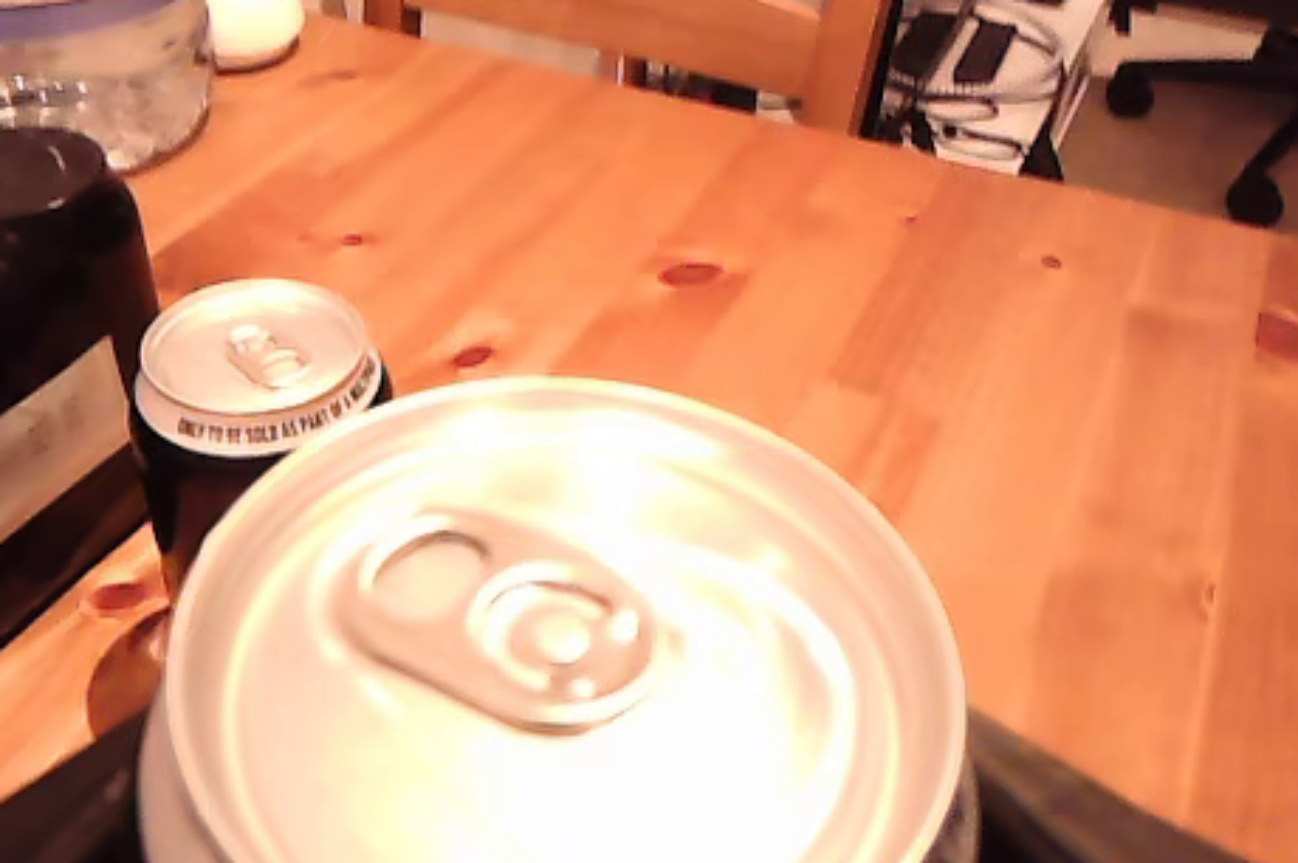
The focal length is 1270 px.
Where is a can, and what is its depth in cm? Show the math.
Pixel: (255, 365)
Opposite edges: (145, 474), (339, 298)
Size in the image = sqrt((339 - 145)^2 + (474 - 298)^2) = 262 px
True size: about 6.5 cm
Depth = focal length * true size / size in the image = 1270 * 6.5 / 262 = 31.5 cm
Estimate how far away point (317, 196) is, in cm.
59.0
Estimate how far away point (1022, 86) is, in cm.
144.4
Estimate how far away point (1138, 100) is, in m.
2.269
